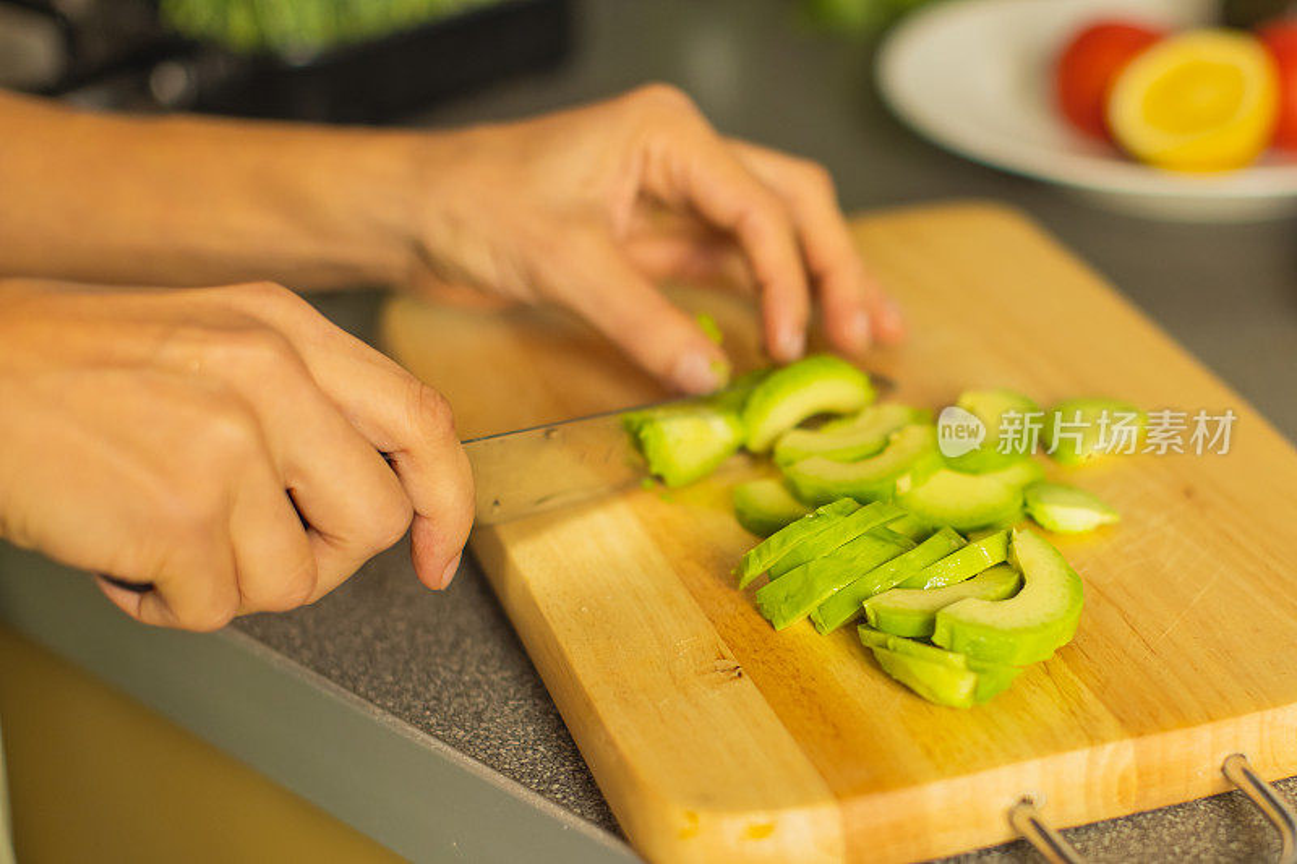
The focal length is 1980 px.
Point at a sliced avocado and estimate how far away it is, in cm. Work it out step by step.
Pixel: (934, 600)
Opposite edges: (869, 620), (1020, 576)
Apparent size = sqrt((1020 - 869)^2 + (620 - 576)^2) = 157 px
Physical size ≈ 4.7 cm
Distance = focal length * physical size / apparent size = 1980 * 4.7 / 157 = 59.3 cm
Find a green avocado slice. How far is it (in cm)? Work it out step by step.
Pixel: (826, 576)
Opposite edges: (761, 613), (900, 535)
Apparent size = sqrt((900 - 761)^2 + (613 - 535)^2) = 159 px
Physical size ≈ 4.9 cm
Distance = focal length * physical size / apparent size = 1980 * 4.9 / 159 = 61.0 cm
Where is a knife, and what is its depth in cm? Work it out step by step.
Pixel: (563, 464)
Opposite edges: (475, 487), (890, 380)
Apparent size = sqrt((890 - 475)^2 + (487 - 380)^2) = 429 px
Physical size ≈ 14.4 cm
Distance = focal length * physical size / apparent size = 1980 * 14.4 / 429 = 66.5 cm
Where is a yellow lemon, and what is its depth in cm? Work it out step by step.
Pixel: (1197, 102)
Opposite edges: (1108, 122), (1278, 83)
Apparent size = sqrt((1278 - 1108)^2 + (122 - 83)^2) = 174 px
Physical size ≈ 7.8 cm
Distance = focal length * physical size / apparent size = 1980 * 7.8 / 174 = 88.8 cm
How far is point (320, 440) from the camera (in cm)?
54.8
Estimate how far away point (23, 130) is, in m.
0.751
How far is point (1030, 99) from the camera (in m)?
0.977
